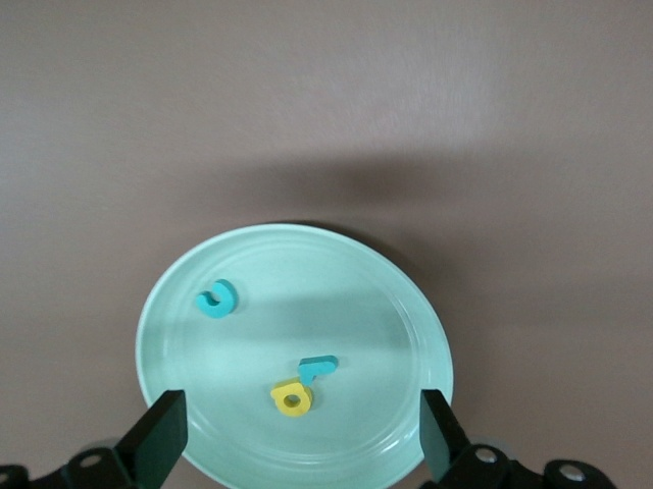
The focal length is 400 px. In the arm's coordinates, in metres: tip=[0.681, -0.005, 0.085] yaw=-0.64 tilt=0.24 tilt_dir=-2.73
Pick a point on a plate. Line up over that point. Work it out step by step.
Plate: at (318, 294)
Going straight down, the gripper lands at: (329, 307)
Error right in the picture ≈ -0.007 m
Error up in the picture ≈ 0.008 m
Picture right, in the arm's axes = (cos(yaw), sin(yaw)) = (cos(-0.64), sin(-0.64)) = (0.802, -0.597)
Picture up, in the arm's axes = (-sin(yaw), cos(yaw)) = (0.597, 0.802)
Move = error right · picture right + error up · picture up = -0.007 · (0.802, -0.597) + 0.008 · (0.597, 0.802) = (-0.001, 0.011) m
Target = tip + move = (0.681, -0.005) + (-0.001, 0.011) = (0.680, 0.006) m
Length of the move = √((-0.001)² + 0.011²) = 0.011 m
Lined up before the move (within 0.02 m)? 0.011 < 0.02, so yes
